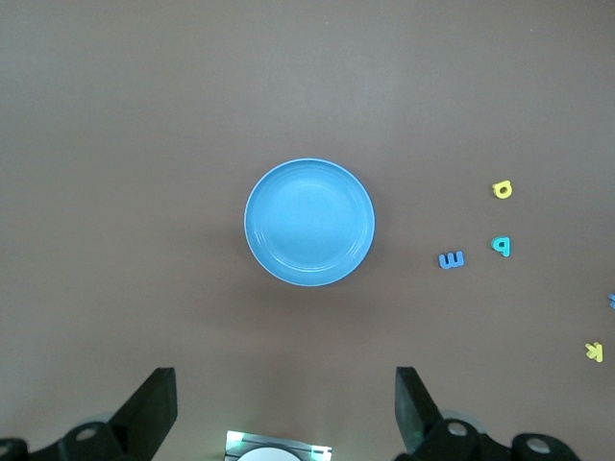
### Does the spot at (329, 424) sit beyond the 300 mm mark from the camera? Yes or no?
Yes.

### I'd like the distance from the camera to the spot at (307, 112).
About 556 mm from the camera.

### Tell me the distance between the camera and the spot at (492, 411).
647 mm.

